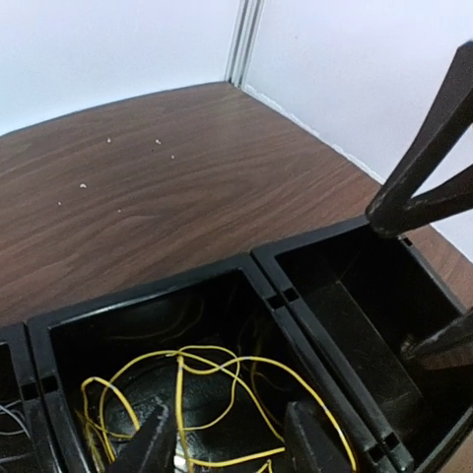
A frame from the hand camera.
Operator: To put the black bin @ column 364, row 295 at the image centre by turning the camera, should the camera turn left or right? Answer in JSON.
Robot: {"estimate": "right"}
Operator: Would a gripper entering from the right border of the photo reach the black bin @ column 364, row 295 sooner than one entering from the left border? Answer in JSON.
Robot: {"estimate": "yes"}
